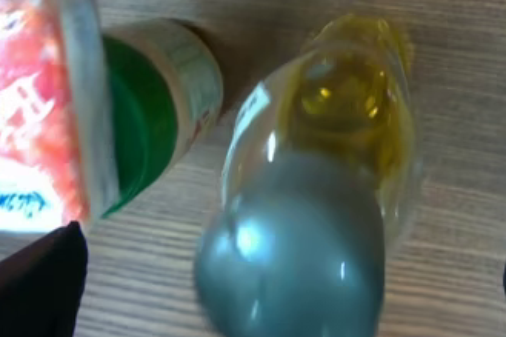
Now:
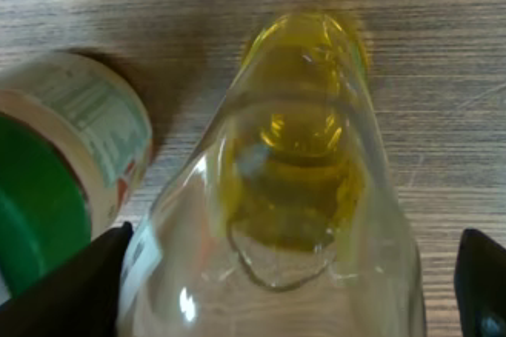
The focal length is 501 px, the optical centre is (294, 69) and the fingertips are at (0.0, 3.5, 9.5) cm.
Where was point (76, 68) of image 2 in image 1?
[178, 32]
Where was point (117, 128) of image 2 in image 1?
[203, 82]
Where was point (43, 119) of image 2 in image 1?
[158, 58]
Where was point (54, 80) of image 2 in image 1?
[165, 35]
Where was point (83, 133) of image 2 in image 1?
[182, 76]
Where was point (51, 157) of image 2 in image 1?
[161, 84]
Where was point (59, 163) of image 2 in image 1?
[166, 91]
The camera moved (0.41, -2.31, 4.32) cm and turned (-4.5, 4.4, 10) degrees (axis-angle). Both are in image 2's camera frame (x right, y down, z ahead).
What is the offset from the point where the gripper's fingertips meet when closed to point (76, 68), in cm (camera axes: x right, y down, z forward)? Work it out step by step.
Same point in image 1: (178, 32)
Lens distortion: small
Corrected for the turn = (178, 32) rotated by (4.5, -4.4, -10) degrees = (127, 16)
Parallax in y = 16 - 68 = -52 px
Pixels from centre = 16 - 69 = -53 px
Depth = (focal length · move down - pixels from centre · move ahead) / parallax = (501 · (-2.31) - (-53) · 4.32) / (-52) = (-1157.31 - (-228.96)) / (-52) = -928.35 / (-52) = 17.9 cm
Right of the camera = (x - centre x) · depth / focal length = (76 - 294) · 17.9 / 501 = -7.8 cm
Down from the camera = (y - centre y) · depth / focal length = (68 - 69) · 17.9 / 501 = 0.0 cm
Offset = (right, down, depth) - fingertips = (-7.8, 0.0, 17.9) - (0.0, 3.5, 9.5) = (-7.8, -3.5, 8.4) cm
Between the fingers? no
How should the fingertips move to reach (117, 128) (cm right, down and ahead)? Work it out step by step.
Same point in image 1: (203, 82)
Lens distortion: small
Corrected for the turn = (203, 82) rotated by (4.5, -4.4, -10) degrees = (163, 62)
Parallax in y = 62 - 128 = -66 px
Pixels from centre = 62 - 69 = -7 px
Depth = (focal length · move down - pixels from centre · move ahead) / parallax = (501 · (-2.31) - (-7) · 4.32) / (-66) = (-1157.31 - (-30.24)) / (-66) = -1127.07 / (-66) = 17.1 cm
Right of the camera = (x - centre x) · depth / focal length = (117 - 294) · 17.1 / 501 = -6.0 cm
Down from the camera = (y - centre y) · depth / focal length = (128 - 69) · 17.1 / 501 = 2.0 cm
Offset = (right, down, depth) - fingertips = (-6.0, 2.0, 17.1) - (0.0, 3.5, 9.5) = (-6.0, -1.5, 7.6) cm
Between the fingers? no
